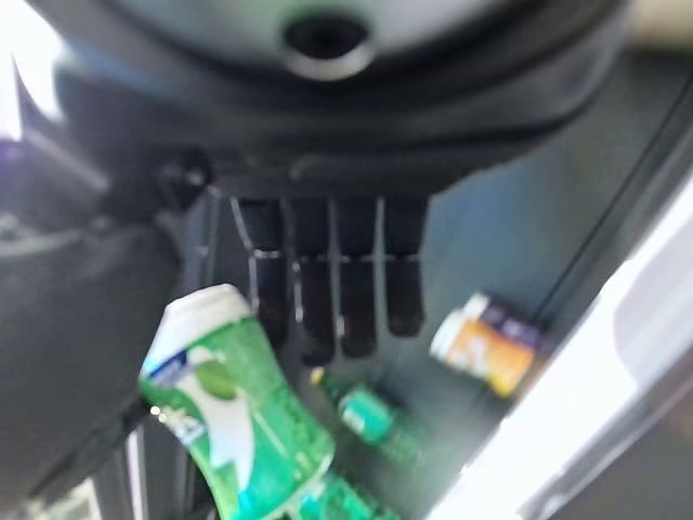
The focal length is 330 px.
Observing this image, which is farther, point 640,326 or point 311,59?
point 640,326

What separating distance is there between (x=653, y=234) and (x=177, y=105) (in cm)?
15.0

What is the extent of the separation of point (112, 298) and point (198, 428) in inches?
2.65

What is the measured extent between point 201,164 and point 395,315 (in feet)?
0.271

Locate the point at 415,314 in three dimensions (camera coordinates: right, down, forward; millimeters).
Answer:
(26, 16, 119)

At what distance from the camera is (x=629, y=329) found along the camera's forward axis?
4.49 inches

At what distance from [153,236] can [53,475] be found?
0.159ft

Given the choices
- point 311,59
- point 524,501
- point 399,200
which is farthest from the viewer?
point 524,501

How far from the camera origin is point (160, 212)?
6.8 cm

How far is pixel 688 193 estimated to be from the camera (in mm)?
107

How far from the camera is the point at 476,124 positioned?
0.054 metres

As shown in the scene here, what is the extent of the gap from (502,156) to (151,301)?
0.075 meters

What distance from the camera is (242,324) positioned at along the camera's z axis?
123mm

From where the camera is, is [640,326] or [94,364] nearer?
[94,364]

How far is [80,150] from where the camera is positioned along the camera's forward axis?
0.180ft

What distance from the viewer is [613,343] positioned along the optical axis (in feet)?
0.390

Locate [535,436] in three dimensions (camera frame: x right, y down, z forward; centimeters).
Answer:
(8.6, 7.4, 14.7)

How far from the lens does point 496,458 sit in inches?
6.68

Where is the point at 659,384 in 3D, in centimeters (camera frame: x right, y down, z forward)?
(9.8, 3.5, 10.1)

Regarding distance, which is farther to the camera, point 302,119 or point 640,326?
point 640,326

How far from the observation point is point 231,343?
0.385 ft

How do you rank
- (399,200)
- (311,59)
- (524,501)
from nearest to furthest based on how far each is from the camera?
(311,59) < (399,200) < (524,501)
